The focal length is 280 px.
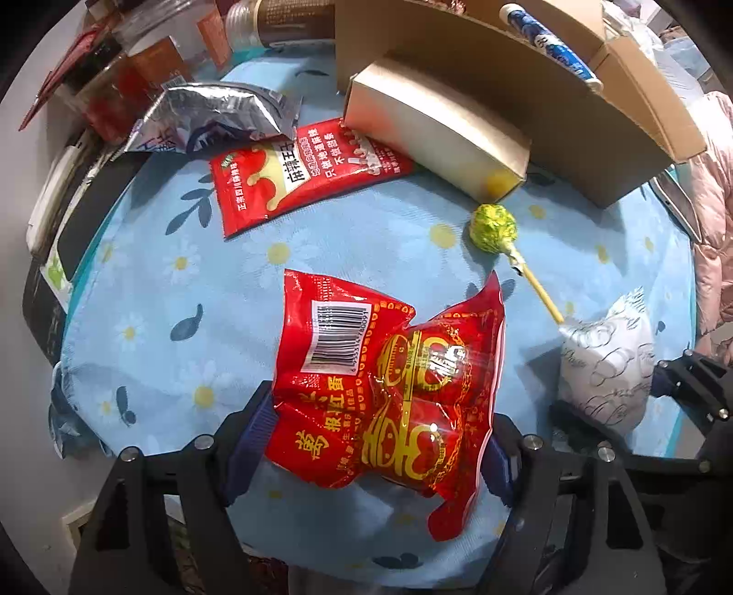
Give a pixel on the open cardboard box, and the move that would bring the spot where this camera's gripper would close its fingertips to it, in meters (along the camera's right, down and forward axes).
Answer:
(549, 105), offset (0.102, -0.147, -0.032)

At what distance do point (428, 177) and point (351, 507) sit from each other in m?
0.185

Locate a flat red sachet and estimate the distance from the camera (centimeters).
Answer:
(302, 174), 13.6 centimeters

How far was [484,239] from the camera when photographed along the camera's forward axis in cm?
12.9

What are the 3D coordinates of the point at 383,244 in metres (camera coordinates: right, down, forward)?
(0.009, -0.033, 0.140)

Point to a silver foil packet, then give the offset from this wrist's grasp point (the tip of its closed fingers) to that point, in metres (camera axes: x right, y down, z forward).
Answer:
(211,114), offset (-0.086, -0.144, -0.018)

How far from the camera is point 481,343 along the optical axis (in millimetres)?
86

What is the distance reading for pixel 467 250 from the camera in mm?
142

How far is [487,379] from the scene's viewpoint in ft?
0.268

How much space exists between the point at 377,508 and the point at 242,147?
8.57 inches

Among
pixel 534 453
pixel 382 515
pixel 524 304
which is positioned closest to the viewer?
pixel 534 453

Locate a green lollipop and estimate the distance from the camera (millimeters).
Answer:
(495, 228), 123 millimeters

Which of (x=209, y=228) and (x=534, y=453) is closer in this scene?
(x=534, y=453)

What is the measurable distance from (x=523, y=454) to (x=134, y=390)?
0.189 meters

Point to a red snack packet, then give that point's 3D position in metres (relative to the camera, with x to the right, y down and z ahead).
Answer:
(390,384), at (0.008, 0.025, 0.091)

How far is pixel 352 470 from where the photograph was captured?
9.4cm

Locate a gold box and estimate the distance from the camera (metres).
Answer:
(430, 123), 0.111 metres

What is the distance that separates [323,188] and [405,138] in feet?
0.167

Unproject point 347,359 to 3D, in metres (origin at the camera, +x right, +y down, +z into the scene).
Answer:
(-0.006, 0.018, 0.098)

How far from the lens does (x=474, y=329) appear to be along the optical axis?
0.294 ft

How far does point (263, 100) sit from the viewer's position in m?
0.117

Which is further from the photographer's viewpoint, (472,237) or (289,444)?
(472,237)

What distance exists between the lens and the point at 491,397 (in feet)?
0.258
